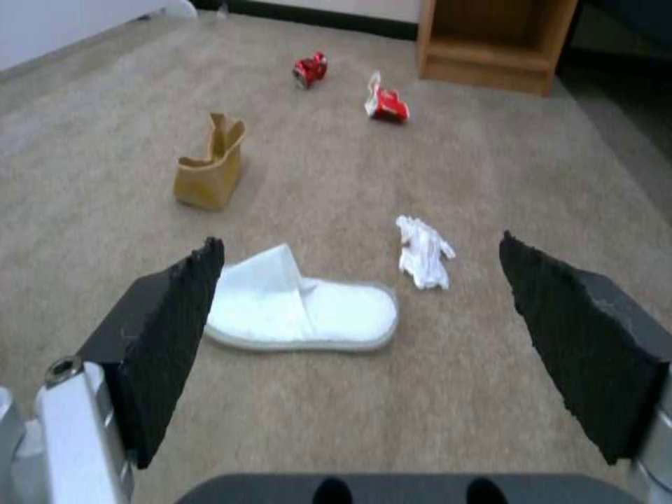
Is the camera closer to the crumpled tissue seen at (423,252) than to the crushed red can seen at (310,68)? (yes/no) Yes
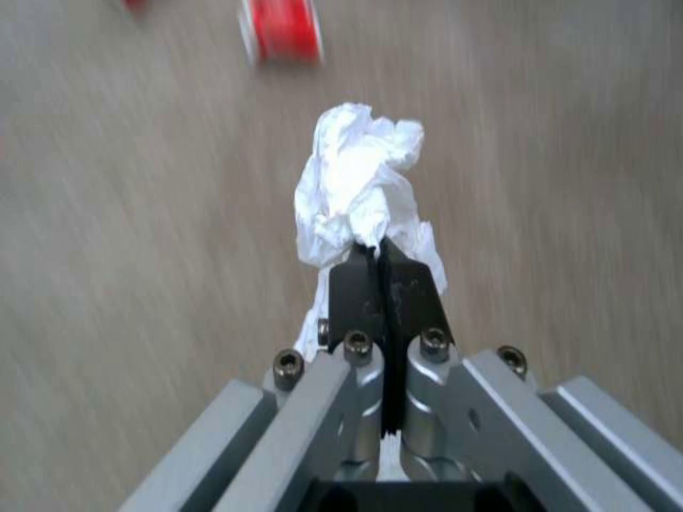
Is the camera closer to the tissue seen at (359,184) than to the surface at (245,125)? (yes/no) Yes
